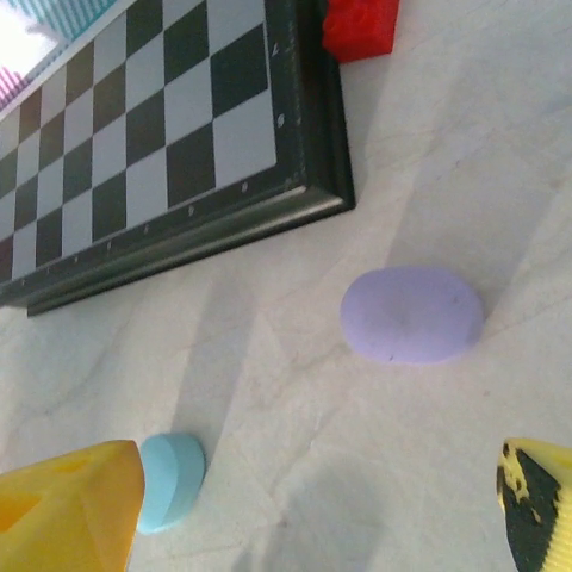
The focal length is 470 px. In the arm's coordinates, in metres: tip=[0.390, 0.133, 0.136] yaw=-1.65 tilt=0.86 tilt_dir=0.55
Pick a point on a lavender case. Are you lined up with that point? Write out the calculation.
Lavender case: pixel (412, 314)
Spot straight below the gripper: (486, 420)
Gap right in the image ≈ -0.017 m
Gap up in the image ≈ 0.043 m
Image right, in the arm's axes = (cos(yaw), sin(yaw)) = (cos(-1.65), sin(-1.65)) = (-0.079, -0.997)
Image up, in the arm's axes = (-sin(yaw), cos(yaw)) = (0.997, -0.079)
Move = gap right × image right + gap up × image up = -0.017 × (-0.079, -0.997) + 0.043 × (0.997, -0.079) = (0.044, 0.014) m
Target = tip + move = (0.390, 0.133) + (0.044, 0.014) = (0.434, 0.147) m
Length of the move = √(0.044² + 0.014²) = 0.046 m
Lined up (within 0.02 m)? 0.046 ≥ 0.02, so no
